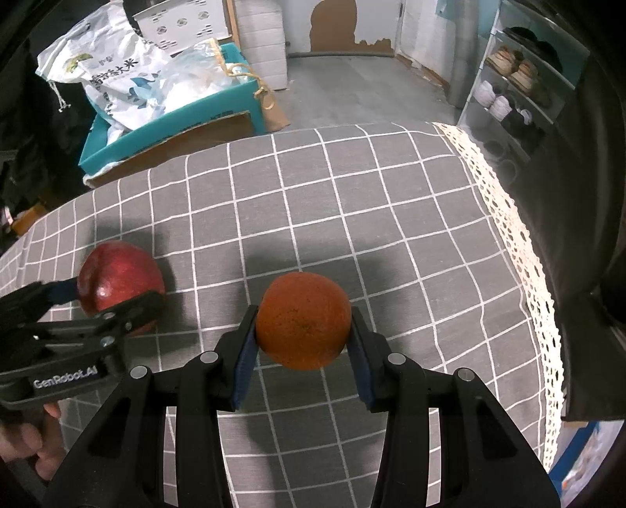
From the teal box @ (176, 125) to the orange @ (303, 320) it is 0.377 m.
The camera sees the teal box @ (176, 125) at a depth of 0.308 m.
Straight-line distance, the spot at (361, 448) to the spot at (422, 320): 0.097 m.
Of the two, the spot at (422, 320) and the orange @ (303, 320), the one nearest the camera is the orange @ (303, 320).
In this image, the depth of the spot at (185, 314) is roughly 0.163 m.
